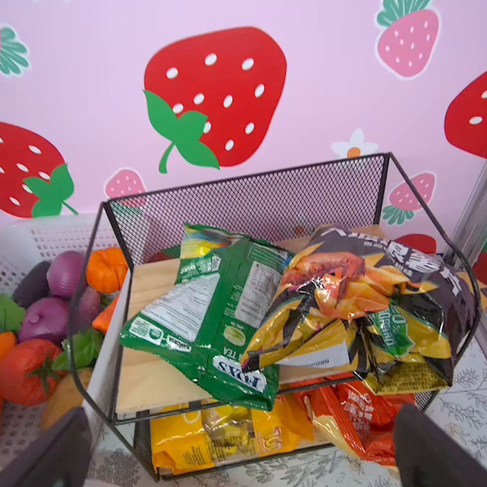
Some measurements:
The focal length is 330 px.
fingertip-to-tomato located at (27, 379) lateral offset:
left 10.0 inches
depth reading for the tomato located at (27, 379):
15.3 inches
